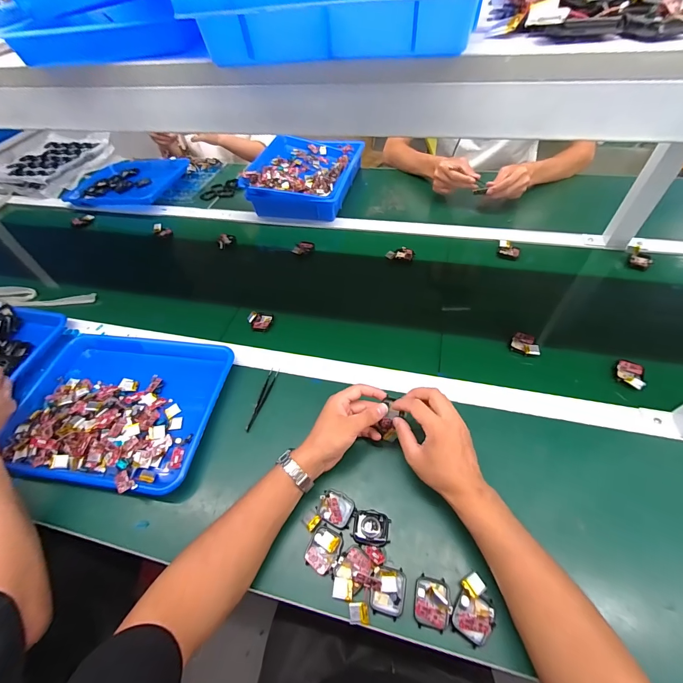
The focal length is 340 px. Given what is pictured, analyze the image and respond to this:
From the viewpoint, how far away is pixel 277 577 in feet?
1.299

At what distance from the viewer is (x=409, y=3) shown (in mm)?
214

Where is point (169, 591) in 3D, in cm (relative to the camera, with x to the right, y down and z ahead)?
(-17.7, 25.7, 34.5)

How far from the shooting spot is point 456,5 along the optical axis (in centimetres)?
21.0

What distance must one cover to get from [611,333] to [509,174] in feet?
1.545

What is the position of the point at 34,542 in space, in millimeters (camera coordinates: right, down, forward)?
(-386, 253, 421)

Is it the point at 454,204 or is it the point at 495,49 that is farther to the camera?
the point at 454,204

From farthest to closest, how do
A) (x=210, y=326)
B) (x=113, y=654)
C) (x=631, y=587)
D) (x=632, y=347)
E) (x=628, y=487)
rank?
(x=210, y=326) > (x=632, y=347) > (x=628, y=487) > (x=631, y=587) > (x=113, y=654)

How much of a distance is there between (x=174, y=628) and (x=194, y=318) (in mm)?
775

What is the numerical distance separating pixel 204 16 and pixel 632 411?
2.160 feet

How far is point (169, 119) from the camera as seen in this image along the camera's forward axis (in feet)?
1.072

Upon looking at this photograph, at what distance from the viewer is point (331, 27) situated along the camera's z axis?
233 mm

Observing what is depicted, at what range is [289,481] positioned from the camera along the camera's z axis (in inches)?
16.07

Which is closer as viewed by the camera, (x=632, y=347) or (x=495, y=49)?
(x=495, y=49)

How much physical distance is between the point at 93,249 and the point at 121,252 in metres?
0.065

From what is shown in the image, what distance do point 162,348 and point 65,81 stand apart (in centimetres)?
39.2

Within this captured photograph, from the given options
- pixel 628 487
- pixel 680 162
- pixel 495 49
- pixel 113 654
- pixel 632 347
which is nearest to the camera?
pixel 495 49

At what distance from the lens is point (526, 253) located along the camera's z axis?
71.3 centimetres

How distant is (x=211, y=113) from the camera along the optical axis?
1.047 ft

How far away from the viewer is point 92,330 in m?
0.673

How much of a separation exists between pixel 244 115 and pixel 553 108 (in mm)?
265

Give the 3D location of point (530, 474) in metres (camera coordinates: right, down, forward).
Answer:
(0.254, 0.179, 0.450)

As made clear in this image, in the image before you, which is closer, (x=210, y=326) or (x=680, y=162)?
(x=680, y=162)
